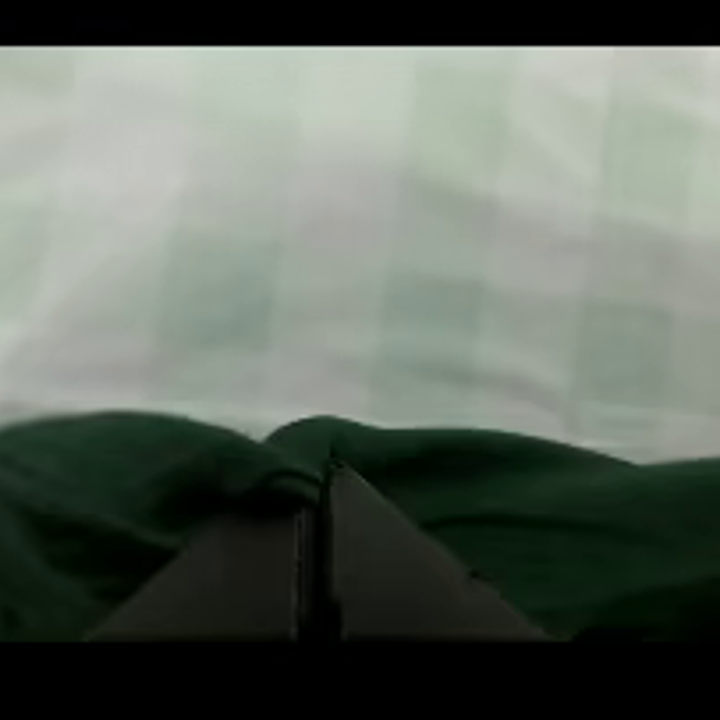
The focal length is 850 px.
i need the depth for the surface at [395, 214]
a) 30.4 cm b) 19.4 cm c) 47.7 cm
a)
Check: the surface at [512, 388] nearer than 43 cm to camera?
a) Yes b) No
a)
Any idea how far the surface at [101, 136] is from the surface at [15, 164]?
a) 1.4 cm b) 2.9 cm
b)
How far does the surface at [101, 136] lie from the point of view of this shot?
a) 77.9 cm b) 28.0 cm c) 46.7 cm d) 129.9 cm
b)
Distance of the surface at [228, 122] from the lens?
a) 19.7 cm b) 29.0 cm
b)
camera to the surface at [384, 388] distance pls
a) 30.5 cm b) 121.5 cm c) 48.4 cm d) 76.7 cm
a)
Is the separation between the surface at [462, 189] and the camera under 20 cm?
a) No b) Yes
a)
